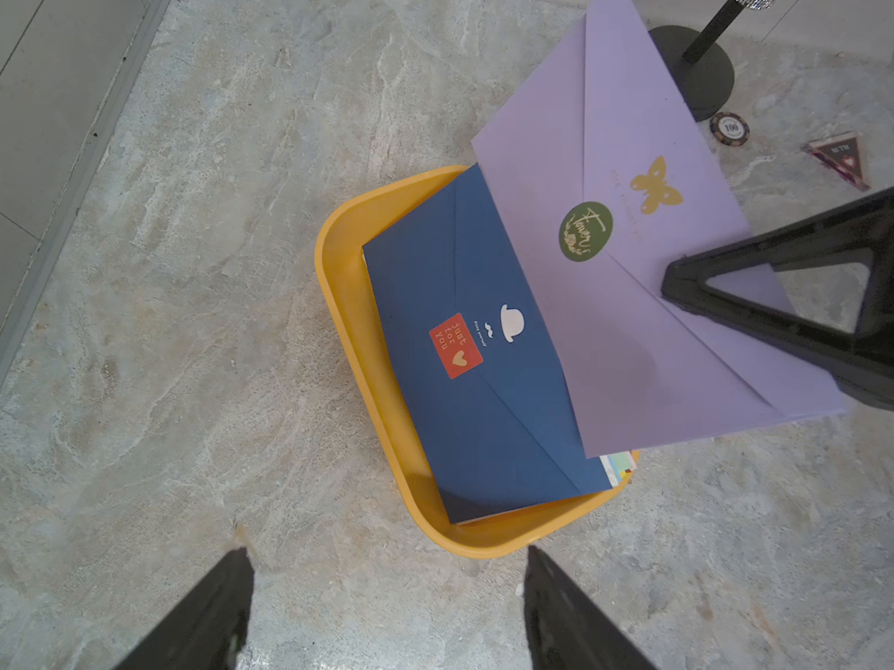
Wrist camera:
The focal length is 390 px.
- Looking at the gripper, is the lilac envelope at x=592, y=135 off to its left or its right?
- right
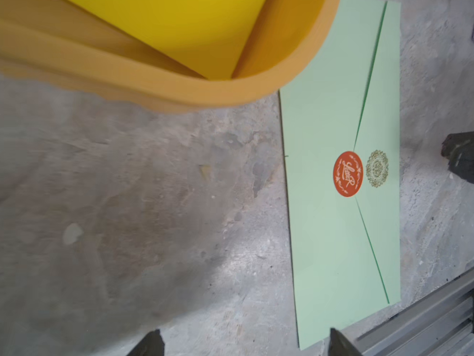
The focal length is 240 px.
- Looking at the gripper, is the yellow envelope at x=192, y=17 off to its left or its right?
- left
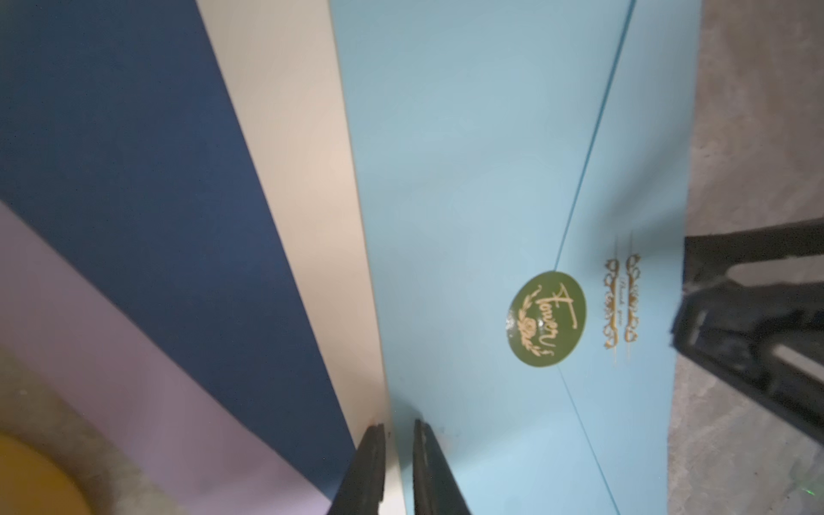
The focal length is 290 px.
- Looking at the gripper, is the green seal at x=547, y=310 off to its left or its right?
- right
